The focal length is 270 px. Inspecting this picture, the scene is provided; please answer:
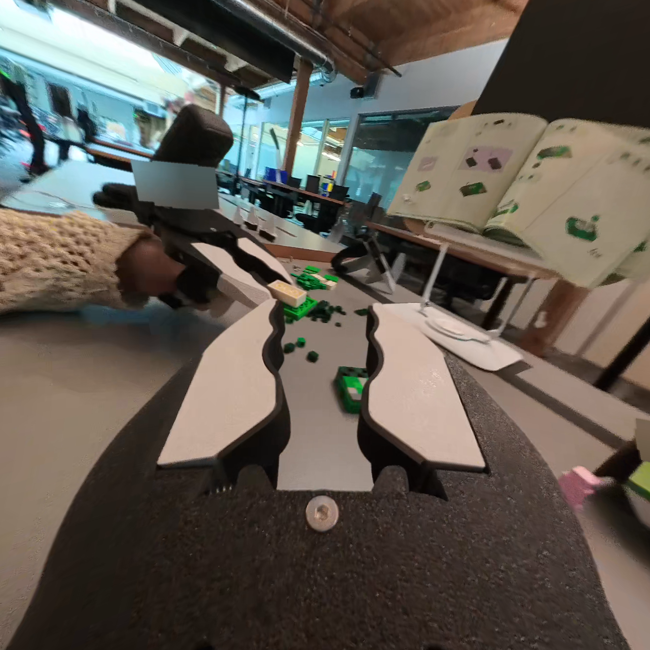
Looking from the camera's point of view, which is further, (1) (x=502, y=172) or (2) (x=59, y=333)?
(1) (x=502, y=172)

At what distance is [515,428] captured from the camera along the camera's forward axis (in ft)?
0.23

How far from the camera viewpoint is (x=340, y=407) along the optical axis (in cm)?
24.4

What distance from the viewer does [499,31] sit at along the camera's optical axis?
333.5cm

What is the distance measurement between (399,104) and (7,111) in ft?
18.93

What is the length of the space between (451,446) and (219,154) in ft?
0.91

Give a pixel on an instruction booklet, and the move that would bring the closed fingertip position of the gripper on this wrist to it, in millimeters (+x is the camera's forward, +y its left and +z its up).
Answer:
(527, 186), offset (223, -272, 176)

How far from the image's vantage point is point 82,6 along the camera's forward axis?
4284 millimetres

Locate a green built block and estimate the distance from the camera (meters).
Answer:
(351, 387), 0.249 meters

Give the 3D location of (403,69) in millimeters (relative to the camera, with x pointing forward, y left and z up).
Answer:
(4406, -1266, 4127)

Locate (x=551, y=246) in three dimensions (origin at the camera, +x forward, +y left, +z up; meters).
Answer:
(0.345, -0.286, 0.099)

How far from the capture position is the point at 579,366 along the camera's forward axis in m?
2.69

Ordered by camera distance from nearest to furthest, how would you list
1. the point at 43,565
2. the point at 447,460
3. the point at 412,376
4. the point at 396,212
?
the point at 447,460 → the point at 412,376 → the point at 43,565 → the point at 396,212

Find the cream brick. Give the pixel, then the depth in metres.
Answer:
(286, 291), 0.241 metres

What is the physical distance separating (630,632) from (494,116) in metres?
0.57

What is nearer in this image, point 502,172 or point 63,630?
point 63,630

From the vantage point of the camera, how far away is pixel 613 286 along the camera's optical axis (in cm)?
269.9

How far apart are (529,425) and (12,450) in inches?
16.66

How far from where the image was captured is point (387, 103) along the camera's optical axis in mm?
4690

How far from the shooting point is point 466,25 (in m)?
3.61
